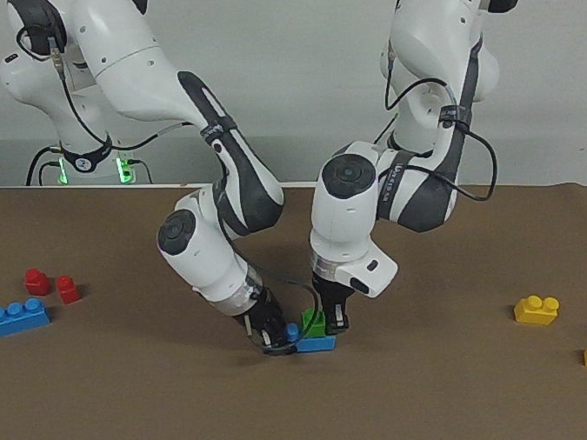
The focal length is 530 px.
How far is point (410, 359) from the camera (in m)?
0.99
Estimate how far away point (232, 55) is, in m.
1.65
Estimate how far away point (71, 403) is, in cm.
92.4
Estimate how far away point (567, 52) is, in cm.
169.5
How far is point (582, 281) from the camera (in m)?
1.10
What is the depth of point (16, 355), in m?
0.98
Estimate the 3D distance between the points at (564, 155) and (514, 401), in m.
1.51
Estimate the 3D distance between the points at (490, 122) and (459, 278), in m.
1.09
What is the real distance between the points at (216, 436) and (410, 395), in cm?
34.7
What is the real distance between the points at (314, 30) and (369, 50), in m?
0.19
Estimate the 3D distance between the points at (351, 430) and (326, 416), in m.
0.05
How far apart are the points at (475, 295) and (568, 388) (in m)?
0.23
